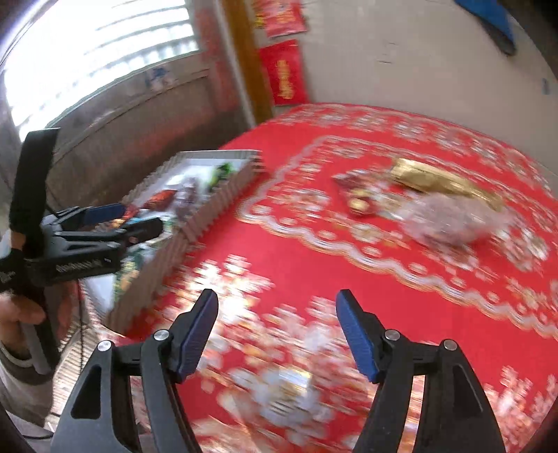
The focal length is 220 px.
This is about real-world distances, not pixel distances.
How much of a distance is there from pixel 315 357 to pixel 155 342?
11.9 centimetres

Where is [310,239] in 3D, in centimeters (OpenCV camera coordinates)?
(3.6, 0.4, 22.3)

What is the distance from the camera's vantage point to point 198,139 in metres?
0.627

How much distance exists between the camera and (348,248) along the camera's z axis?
0.205 meters

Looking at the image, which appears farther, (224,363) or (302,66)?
(302,66)

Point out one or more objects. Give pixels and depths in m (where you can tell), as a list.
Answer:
- clear bag [450, 223]
- striped-edged white tray [223, 206]: 0.282 m
- gold packet [439, 181]: 0.207 m
- red packet [359, 199]: 0.238 m

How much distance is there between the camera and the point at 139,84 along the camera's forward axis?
15.23 inches

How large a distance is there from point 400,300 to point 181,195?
28.1 centimetres

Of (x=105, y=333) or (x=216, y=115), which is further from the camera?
(x=216, y=115)

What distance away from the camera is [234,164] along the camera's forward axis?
359 mm

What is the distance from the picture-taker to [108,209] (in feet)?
0.612

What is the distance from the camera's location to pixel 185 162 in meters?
0.429

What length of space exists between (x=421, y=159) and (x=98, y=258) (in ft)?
1.429

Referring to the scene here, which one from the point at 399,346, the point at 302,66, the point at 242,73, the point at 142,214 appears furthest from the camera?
the point at 242,73

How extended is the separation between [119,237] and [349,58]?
71.9cm

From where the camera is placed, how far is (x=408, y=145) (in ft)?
1.082

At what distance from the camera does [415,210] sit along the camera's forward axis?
0.618 feet

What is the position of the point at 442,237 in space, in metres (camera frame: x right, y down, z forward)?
(0.161, 0.002, 0.162)
